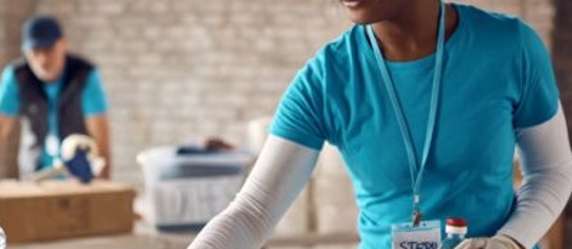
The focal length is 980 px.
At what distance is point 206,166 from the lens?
3.15m

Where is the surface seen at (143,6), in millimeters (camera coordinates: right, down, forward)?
(-845, -702, 5795)

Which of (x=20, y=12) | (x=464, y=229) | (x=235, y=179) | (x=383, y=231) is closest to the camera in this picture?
(x=464, y=229)

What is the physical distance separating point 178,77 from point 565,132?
172 inches

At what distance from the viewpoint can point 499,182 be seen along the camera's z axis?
1536 mm

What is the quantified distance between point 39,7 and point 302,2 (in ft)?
5.25

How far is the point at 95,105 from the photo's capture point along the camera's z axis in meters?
4.11

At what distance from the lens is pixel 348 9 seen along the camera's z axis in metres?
1.44

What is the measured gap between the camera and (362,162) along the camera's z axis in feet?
4.97

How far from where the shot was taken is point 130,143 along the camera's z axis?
19.2 feet

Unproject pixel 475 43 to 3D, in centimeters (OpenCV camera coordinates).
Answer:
(29, -12, 152)

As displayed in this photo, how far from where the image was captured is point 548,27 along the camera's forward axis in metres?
5.35

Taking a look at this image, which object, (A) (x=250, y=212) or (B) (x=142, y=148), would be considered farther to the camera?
(B) (x=142, y=148)

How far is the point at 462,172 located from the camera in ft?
4.91

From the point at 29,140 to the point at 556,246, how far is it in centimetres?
281

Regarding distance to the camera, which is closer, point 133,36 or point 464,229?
point 464,229

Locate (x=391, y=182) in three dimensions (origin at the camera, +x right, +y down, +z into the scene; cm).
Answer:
(16, 9, 151)

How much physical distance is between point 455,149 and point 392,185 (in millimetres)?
108

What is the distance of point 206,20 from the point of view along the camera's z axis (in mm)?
5753

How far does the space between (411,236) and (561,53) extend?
450 centimetres

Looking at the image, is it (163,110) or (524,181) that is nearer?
(524,181)

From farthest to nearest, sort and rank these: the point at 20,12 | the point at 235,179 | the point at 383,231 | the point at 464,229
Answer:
1. the point at 20,12
2. the point at 235,179
3. the point at 383,231
4. the point at 464,229

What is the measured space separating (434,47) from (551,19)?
4.03 metres
